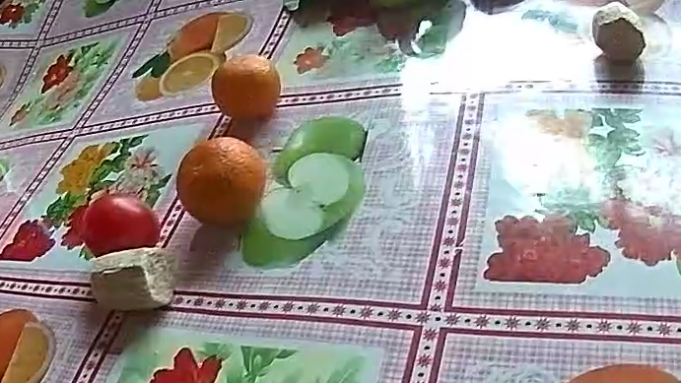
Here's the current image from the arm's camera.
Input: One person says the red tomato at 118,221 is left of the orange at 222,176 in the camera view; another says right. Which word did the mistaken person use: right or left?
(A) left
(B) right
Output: (B)
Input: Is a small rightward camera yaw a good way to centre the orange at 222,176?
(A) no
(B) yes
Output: (A)
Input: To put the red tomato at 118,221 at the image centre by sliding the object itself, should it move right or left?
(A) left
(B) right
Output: (B)
